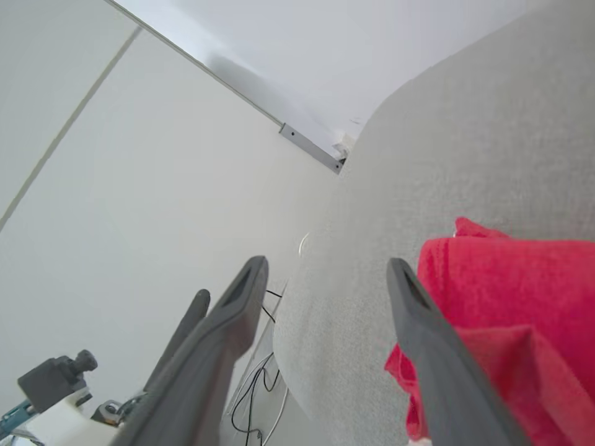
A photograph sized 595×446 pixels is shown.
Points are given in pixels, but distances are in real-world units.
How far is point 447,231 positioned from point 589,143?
10.3cm

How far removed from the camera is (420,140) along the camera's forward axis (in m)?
0.318

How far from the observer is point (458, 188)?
23.3 centimetres

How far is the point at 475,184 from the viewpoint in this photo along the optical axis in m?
0.219

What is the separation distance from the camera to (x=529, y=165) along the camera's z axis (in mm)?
185

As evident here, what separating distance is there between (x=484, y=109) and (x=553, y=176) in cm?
10.9

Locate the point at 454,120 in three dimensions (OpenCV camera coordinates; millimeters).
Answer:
(152, -100, 281)

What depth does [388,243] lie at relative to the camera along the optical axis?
285 mm

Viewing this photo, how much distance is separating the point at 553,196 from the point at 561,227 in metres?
0.022

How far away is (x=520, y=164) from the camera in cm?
19.1

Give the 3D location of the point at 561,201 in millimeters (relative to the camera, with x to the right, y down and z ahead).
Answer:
(151, -12, 157)

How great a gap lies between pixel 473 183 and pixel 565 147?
0.063 meters

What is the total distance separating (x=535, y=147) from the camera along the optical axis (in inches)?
7.35

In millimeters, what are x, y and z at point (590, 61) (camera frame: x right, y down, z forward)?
(196, -109, 178)

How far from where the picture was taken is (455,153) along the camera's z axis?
10.06 inches

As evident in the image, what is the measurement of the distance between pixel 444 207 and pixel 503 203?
2.04 inches

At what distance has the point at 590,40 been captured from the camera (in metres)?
0.185
